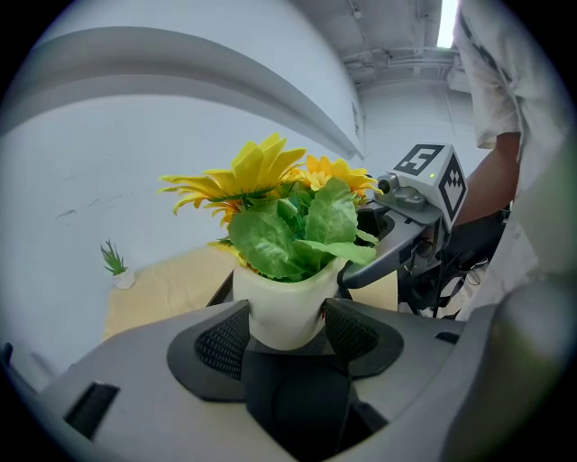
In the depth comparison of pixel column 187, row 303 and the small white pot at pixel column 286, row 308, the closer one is the small white pot at pixel column 286, row 308.
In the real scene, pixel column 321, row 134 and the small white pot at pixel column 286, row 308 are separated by 1423 millimeters, point to point.
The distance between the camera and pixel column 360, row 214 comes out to 169 millimeters.
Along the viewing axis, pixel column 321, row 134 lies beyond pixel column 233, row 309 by 1016 millimeters.
